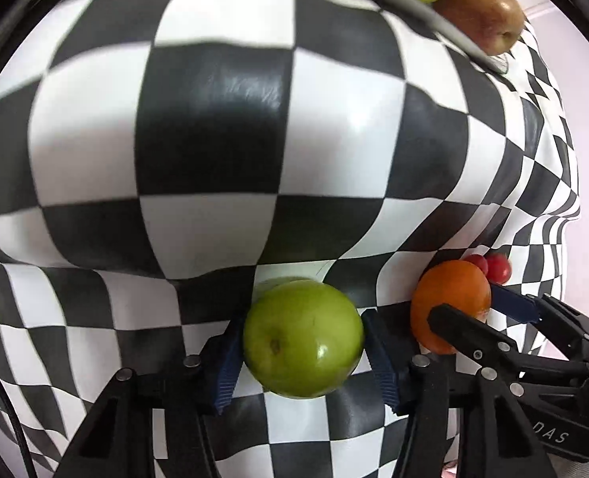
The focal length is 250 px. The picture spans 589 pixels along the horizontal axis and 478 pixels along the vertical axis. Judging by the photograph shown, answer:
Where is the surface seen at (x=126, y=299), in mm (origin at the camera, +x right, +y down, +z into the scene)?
(-92, 32, 107)

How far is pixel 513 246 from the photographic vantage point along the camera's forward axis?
172 mm

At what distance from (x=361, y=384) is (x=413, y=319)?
2.32 inches

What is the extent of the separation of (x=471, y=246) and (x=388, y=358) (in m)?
0.129

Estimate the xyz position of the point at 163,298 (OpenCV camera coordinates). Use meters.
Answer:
(-0.069, 0.031, 0.113)

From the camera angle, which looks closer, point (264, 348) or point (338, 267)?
point (264, 348)

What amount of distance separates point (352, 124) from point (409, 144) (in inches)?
1.02

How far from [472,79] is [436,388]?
0.142m

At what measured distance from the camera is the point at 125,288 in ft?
0.346

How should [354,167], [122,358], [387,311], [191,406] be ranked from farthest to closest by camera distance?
[387,311] > [122,358] > [354,167] > [191,406]

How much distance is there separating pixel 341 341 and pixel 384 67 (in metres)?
0.104

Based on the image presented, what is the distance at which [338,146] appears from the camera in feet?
0.246

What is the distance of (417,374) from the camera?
6.8cm

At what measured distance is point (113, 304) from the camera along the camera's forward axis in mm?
104

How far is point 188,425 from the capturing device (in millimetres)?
47

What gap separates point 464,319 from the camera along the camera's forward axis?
0.111 metres

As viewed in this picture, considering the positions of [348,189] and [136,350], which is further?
[136,350]

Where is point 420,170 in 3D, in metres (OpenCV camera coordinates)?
(0.052, -0.029, 0.089)

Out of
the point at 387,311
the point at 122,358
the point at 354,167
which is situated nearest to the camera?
the point at 354,167

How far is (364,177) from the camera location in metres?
0.086

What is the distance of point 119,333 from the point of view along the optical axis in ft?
0.345

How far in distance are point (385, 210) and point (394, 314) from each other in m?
0.091
